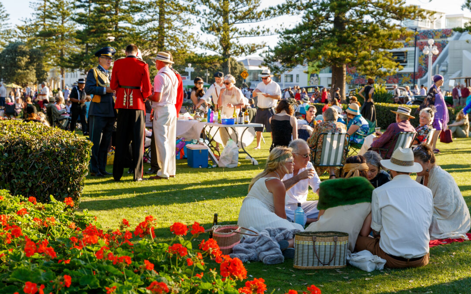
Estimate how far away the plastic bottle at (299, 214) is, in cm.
542.6
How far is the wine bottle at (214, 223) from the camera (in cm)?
493.0
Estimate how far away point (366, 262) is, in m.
4.246
